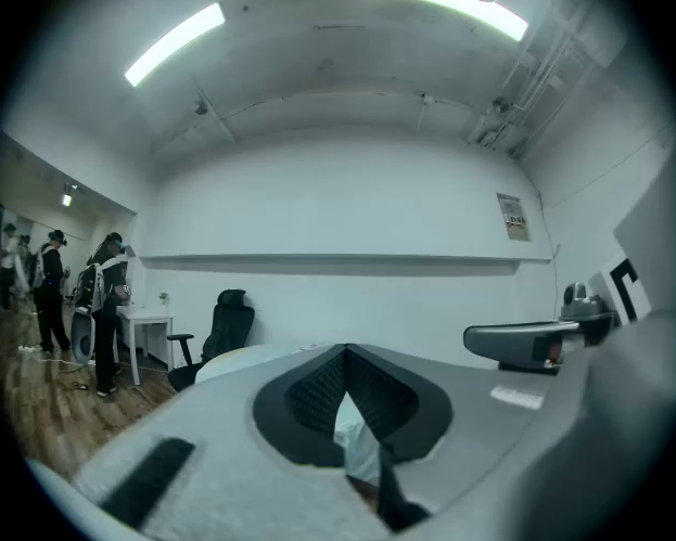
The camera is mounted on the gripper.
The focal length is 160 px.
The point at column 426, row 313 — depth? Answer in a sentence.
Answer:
Measured from the camera, the point at column 426, row 313 is 1.28 m away.
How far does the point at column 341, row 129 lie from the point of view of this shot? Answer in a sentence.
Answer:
The depth of the point at column 341, row 129 is 1.50 m.
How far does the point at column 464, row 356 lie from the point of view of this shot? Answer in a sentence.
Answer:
The point at column 464, row 356 has a depth from the camera of 1.18 m.
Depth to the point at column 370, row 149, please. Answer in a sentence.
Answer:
From the viewpoint of this photo, the point at column 370, row 149 is 1.42 m away.
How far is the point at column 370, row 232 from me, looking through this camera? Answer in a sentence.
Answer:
In camera coordinates, the point at column 370, row 232 has a depth of 1.28 m.
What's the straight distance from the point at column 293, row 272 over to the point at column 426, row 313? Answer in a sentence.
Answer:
Going straight from the point at column 293, row 272 to the point at column 426, row 313 covers 1.22 m.
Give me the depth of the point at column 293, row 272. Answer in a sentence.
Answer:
The depth of the point at column 293, row 272 is 1.44 m.
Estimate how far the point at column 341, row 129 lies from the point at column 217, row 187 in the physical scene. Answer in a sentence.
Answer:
The estimated distance from the point at column 341, row 129 to the point at column 217, row 187 is 1.56 m.
